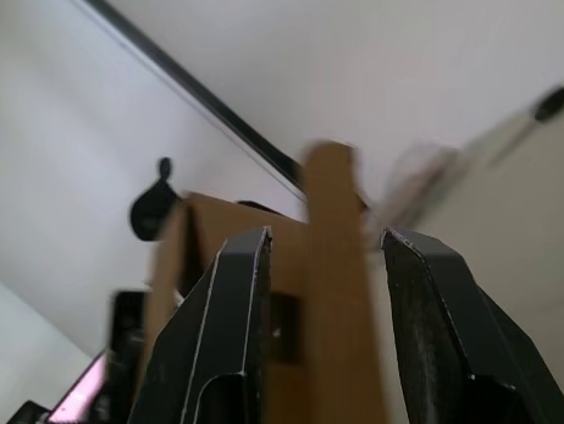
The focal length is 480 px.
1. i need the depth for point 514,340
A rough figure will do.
0.06 m.
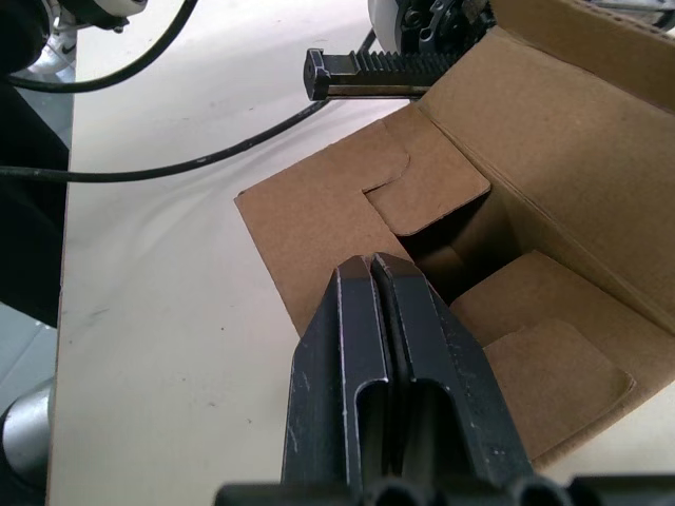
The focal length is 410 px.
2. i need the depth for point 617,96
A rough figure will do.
0.09 m.
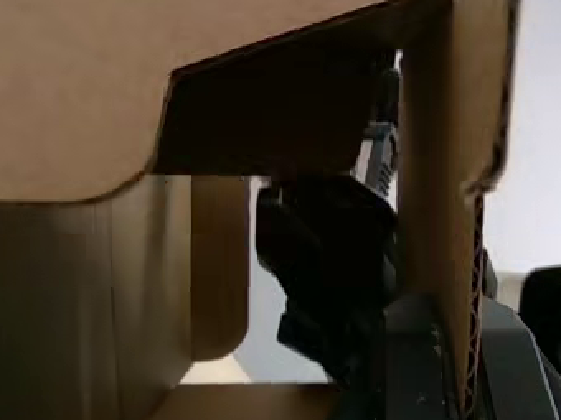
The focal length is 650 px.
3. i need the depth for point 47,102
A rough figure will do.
0.07 m.
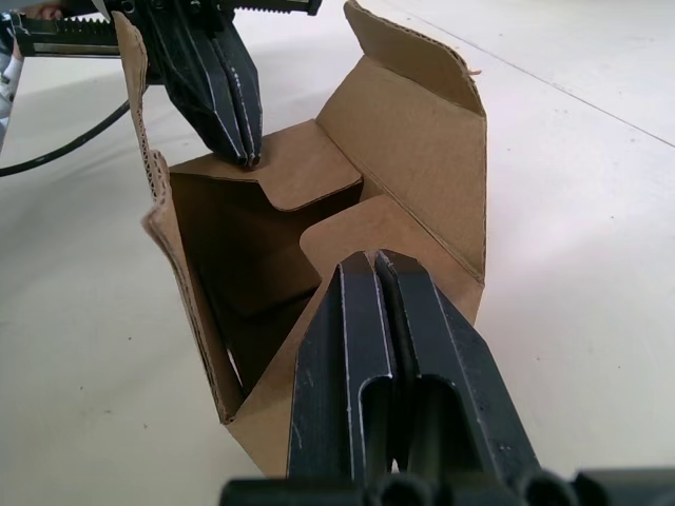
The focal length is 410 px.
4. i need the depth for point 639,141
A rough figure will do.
0.23 m.
